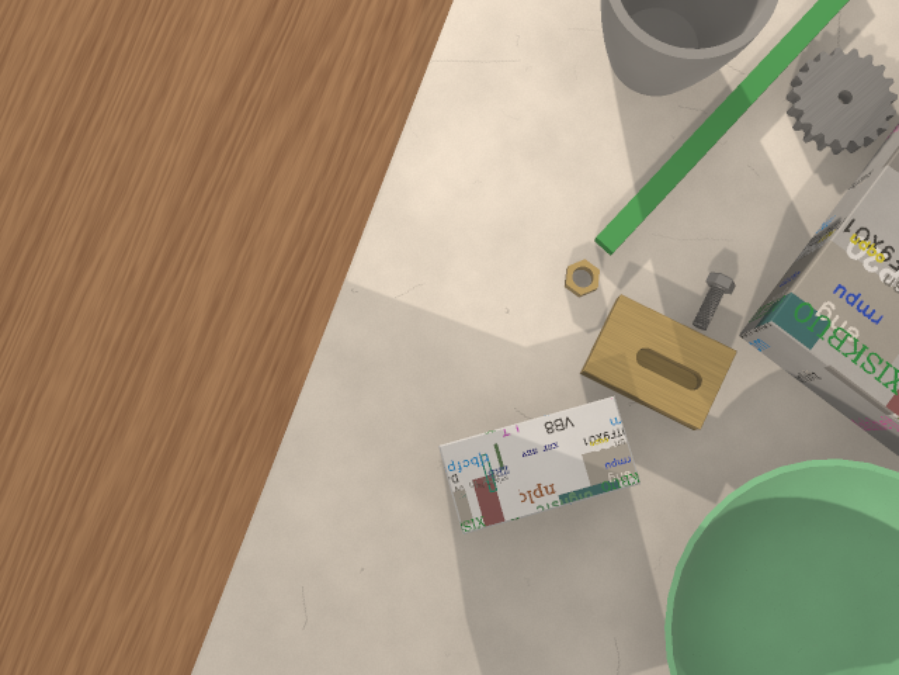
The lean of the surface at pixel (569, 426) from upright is 90 deg.
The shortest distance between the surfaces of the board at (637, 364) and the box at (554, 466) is 0.7 centimeters.
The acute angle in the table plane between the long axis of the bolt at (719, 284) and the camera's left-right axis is 63 deg.
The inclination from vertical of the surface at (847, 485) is 35 deg.
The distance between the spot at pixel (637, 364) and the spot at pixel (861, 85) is 18.6 centimeters.
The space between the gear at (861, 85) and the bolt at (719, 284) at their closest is 8.5 centimeters.
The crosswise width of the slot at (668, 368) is 1.0 centimeters.
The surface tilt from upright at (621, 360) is 90 deg.
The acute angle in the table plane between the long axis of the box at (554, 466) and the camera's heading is 76 deg.
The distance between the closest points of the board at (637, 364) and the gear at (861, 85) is 11.7 centimeters.
